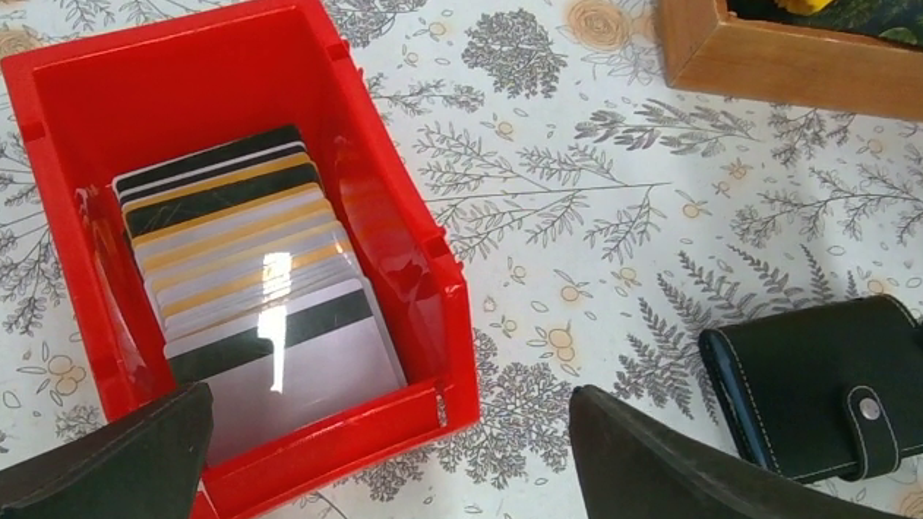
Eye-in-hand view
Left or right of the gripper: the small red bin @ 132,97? Going by the photo, left.
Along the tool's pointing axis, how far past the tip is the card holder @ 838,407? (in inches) Around 2.8 inches forward.
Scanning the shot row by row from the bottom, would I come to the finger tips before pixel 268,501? No.
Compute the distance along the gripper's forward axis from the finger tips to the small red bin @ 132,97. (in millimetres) 143 millimetres from the fingertips.
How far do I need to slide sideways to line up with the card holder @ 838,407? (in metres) My estimate is 0.201 metres to the right.
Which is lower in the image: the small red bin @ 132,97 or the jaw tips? In the image, the jaw tips appear lower than the small red bin @ 132,97.
